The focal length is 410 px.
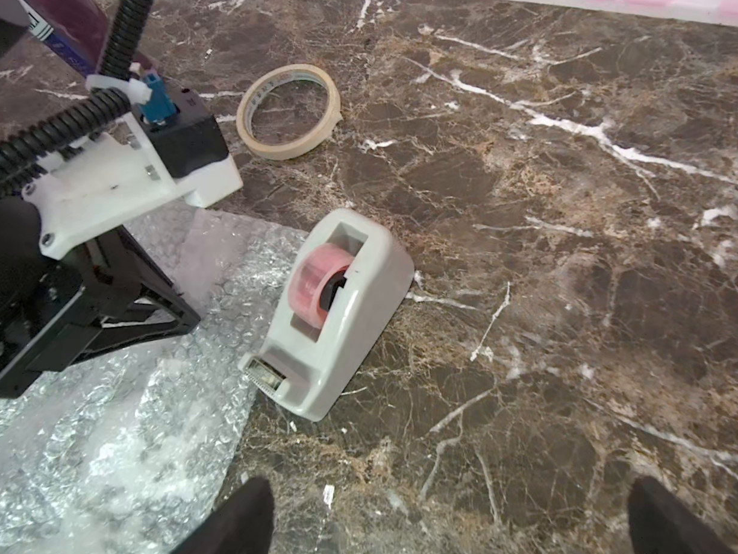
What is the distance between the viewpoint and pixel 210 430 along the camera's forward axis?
293 millimetres

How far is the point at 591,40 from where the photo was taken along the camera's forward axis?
0.307 metres

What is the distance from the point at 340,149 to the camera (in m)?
0.347

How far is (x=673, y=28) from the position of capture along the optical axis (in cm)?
28.6

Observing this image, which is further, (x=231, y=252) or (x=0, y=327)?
(x=231, y=252)

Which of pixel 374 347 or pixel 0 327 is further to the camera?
pixel 374 347

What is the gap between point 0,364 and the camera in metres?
0.216

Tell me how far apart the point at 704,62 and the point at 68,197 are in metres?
0.414

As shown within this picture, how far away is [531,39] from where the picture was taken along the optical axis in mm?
327

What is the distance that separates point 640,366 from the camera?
215mm

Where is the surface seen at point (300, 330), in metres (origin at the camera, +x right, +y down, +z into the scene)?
(-0.039, 0.030, 0.260)

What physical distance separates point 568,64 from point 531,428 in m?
0.268

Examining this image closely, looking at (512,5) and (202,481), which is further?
(512,5)

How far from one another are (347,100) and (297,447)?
0.866 feet

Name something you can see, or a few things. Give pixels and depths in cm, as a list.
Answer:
- grey tape dispenser (336, 305): 24.6 cm
- pale tape roll (288, 111): 38.1 cm

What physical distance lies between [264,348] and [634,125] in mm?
299

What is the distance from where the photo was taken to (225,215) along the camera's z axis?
1.175 feet

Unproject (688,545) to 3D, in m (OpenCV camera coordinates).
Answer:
(0.057, 0.045, 0.063)
